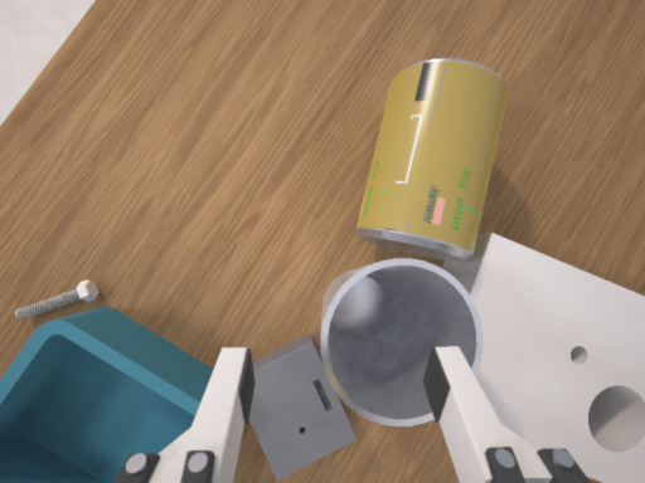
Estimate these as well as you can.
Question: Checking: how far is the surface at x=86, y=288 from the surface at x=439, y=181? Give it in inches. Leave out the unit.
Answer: 9.1

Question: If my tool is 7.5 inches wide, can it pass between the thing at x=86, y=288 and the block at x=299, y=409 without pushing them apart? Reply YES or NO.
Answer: NO.

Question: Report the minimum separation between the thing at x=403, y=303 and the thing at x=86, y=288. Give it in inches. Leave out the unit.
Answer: 6.1

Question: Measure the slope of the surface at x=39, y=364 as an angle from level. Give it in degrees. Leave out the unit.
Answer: 90

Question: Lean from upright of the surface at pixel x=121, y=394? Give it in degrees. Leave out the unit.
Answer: 90

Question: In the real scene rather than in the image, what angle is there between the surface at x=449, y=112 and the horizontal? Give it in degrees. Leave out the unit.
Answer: 13

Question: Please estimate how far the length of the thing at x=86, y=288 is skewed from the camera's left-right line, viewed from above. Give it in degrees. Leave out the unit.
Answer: 20

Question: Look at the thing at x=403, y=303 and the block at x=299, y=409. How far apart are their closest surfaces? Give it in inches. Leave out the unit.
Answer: 0.5

